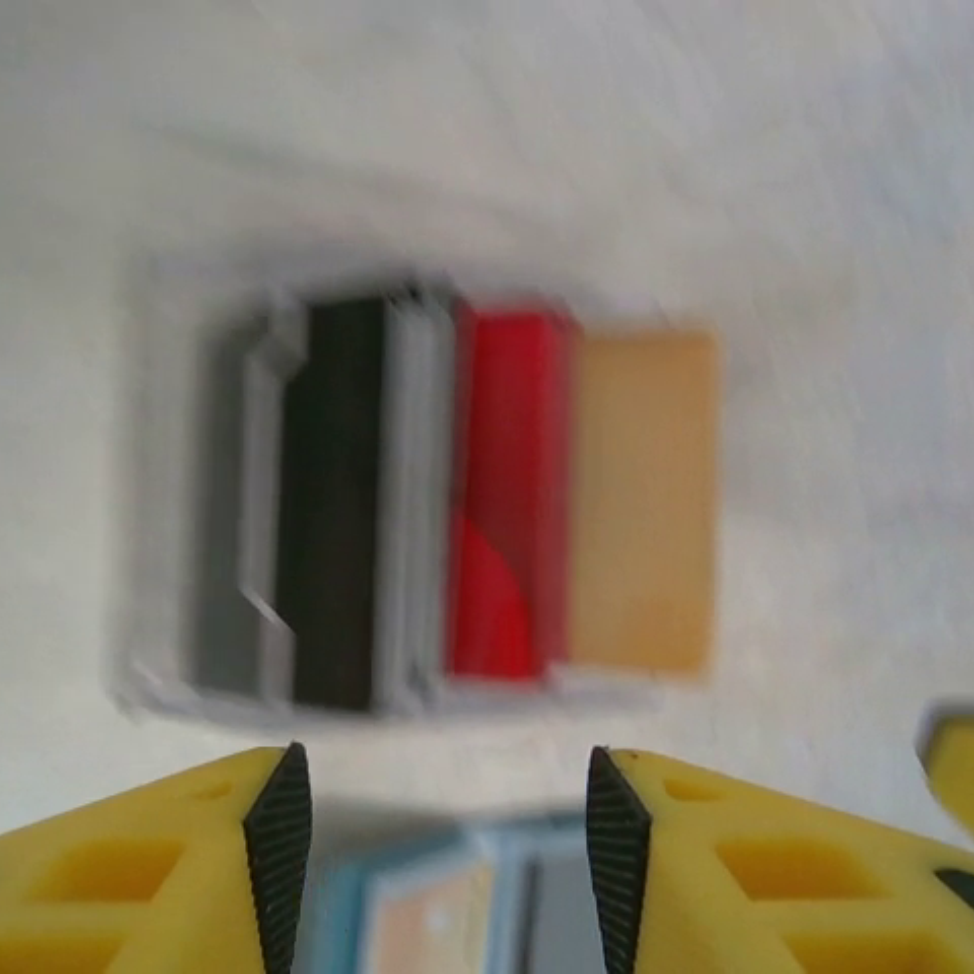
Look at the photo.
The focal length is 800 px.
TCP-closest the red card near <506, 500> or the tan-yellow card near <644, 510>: red card
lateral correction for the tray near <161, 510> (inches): 2.7 to the left
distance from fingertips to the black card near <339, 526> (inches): 3.2
